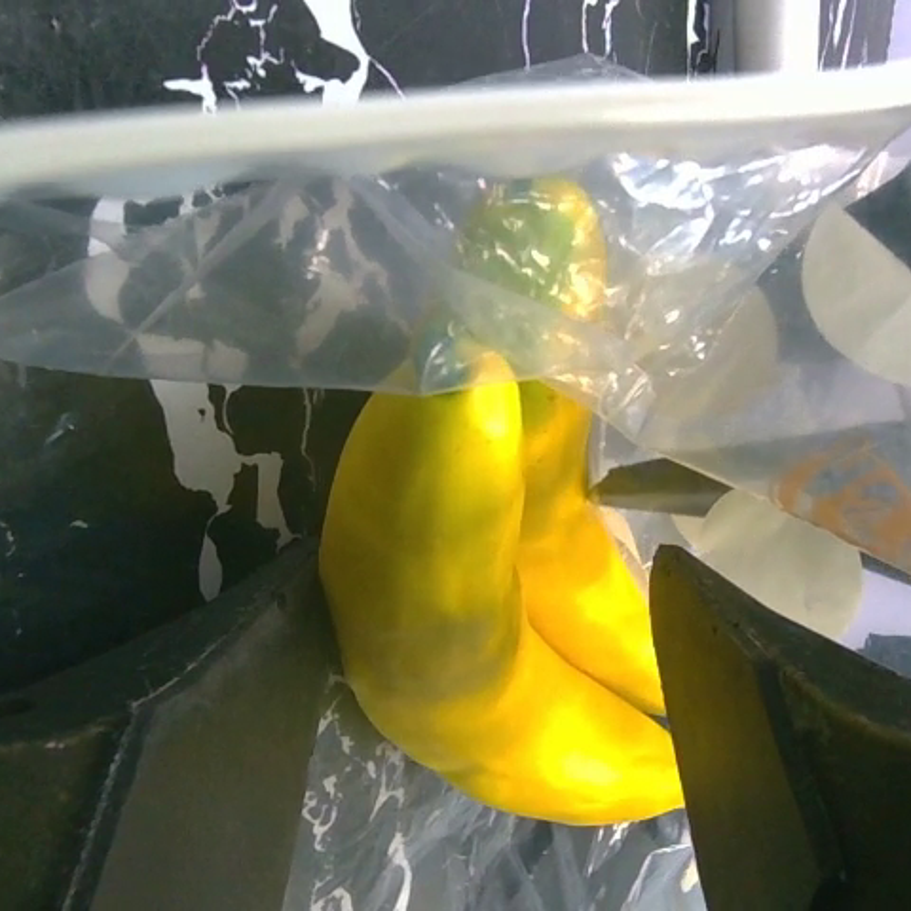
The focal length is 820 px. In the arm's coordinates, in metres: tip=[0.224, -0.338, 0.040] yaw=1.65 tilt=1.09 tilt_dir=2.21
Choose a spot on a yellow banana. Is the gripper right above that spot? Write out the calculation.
Yellow banana: pixel (473, 697)
Spot straight below the gripper: (369, 525)
Offset right in the image ~ -0.017 m (as if seen from straight overhead; perspective puts the point's pixel right of the landing spot)
Offset up in the image ~ -0.016 m
Image right, in the arm's axes = (cos(yaw), sin(yaw)) = (cos(1.65), sin(1.65)) = (-0.079, 0.997)
Image up, in the arm's axes = (-sin(yaw), cos(yaw)) = (-0.997, -0.079)
Move = offset right * image right + offset up * image up = -0.017 * (-0.079, 0.997) + (-0.016) * (-0.997, -0.079) = (0.017, -0.016) m
Goal = tip + move = (0.224, -0.338) + (0.017, -0.016) = (0.241, -0.354) m
Distance to move = sqrt(0.017**2 + (-0.016)**2) = 0.023 m
Lined up (within 0.02 m)? 0.023 >= 0.02, so no
